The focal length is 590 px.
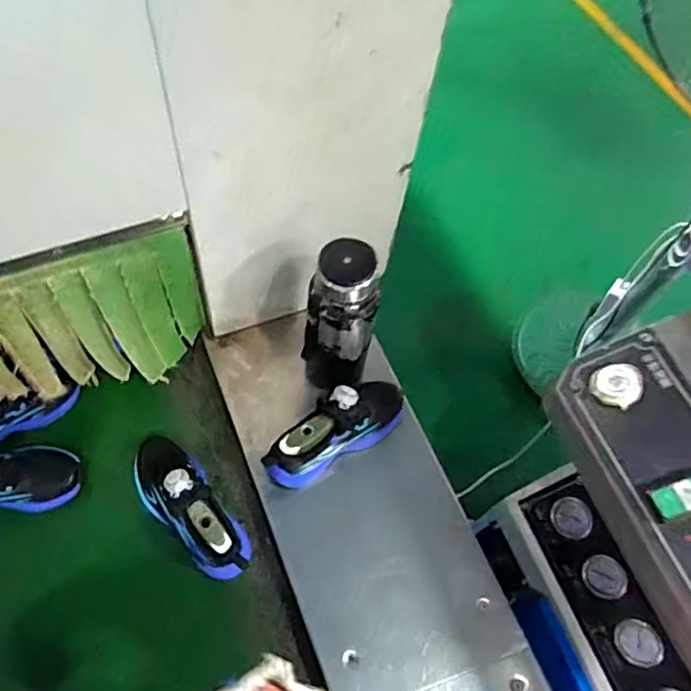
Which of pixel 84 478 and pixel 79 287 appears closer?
pixel 79 287

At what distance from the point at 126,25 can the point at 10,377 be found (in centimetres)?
40.5

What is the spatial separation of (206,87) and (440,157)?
167.5cm

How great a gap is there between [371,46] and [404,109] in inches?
3.45

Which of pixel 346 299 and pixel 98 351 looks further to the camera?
pixel 98 351

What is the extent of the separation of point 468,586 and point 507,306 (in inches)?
42.91

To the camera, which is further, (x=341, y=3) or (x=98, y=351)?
(x=98, y=351)

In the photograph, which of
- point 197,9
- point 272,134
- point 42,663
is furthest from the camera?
point 42,663

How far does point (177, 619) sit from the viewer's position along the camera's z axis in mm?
719

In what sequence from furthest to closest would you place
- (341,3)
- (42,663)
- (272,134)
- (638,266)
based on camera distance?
1. (638,266)
2. (42,663)
3. (272,134)
4. (341,3)

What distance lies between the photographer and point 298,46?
1.791 feet

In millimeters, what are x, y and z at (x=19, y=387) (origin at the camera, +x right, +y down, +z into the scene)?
(-389, 50, 667)

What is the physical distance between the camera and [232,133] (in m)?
0.59

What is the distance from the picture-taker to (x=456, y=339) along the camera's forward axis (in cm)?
166.9

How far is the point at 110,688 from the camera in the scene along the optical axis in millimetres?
680

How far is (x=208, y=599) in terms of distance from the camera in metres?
0.72

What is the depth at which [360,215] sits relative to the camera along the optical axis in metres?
0.76

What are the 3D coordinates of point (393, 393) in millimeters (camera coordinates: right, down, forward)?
(63, 69, 824)

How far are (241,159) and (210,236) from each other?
0.11 metres

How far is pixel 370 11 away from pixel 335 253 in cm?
21.6

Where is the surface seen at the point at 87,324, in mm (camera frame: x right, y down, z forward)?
(-322, -26, 713)

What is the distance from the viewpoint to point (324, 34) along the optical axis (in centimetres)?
54.7

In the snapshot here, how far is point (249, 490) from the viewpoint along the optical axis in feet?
2.51
